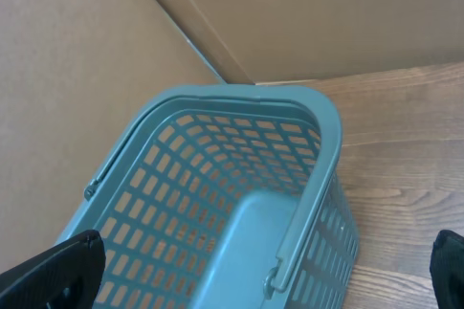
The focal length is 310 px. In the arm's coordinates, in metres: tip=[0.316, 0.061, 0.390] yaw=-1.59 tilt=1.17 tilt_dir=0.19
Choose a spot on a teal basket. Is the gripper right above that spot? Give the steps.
Teal basket: at (330, 137)
Going straight down, the gripper lands: below the picture
Gap right in the picture: about 0.006 m
Gap up in the picture: about 0.124 m
Picture right, in the arm's axes = (cos(yaw), sin(yaw)) = (cos(-1.59), sin(-1.59)) = (-0.019, -1.000)
Picture up, in the arm's axes = (-sin(yaw), cos(yaw)) = (1.000, -0.019)
Move = gap right * picture right + gap up * picture up = 0.006 * (-0.019, -1.000) + 0.124 * (1.000, -0.019) = (0.124, -0.008) m
Target = tip + move = (0.316, 0.061) + (0.124, -0.008) = (0.440, 0.053) m
Distance to move = sqrt(0.124^2 + (-0.008)^2) = 0.124 m
Lined up (within 0.02 m)? 0.124 >= 0.02, so no
